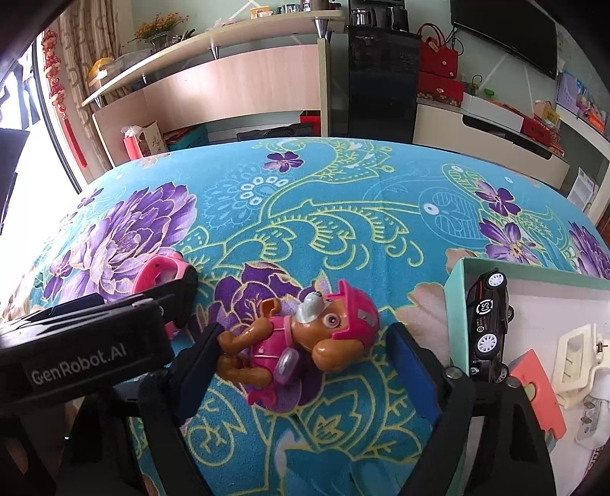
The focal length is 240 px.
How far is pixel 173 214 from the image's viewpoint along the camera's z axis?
0.665 feet

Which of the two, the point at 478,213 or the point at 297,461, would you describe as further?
the point at 478,213

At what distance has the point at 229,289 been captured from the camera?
0.146 metres

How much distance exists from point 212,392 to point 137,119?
5.414 ft

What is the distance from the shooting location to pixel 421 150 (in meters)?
0.246

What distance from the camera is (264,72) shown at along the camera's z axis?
919 mm

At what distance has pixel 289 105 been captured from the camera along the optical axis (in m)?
1.077

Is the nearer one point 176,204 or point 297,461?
point 297,461

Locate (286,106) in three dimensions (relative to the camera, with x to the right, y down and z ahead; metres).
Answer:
(-0.099, -0.864, 1.083)

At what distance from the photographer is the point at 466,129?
2.733 ft

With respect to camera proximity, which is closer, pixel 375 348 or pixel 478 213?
pixel 375 348

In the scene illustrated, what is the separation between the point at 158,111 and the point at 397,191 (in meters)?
1.668

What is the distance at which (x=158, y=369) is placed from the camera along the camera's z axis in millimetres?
68

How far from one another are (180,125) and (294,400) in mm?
1669

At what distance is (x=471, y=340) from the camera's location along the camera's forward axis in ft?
0.279

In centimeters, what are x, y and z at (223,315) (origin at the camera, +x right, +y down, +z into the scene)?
(-4.9, 3.2, 13.5)

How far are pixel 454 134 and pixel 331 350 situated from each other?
1.296 m

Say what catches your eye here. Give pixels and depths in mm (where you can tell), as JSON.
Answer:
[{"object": "teal-walled box", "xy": [458, 305], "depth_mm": 103}, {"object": "black toy car", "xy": [490, 324], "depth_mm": 82}, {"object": "watch band", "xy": [160, 271]}, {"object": "pink helmet", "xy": [361, 320], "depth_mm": 97}, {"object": "cream clip", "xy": [576, 355]}]
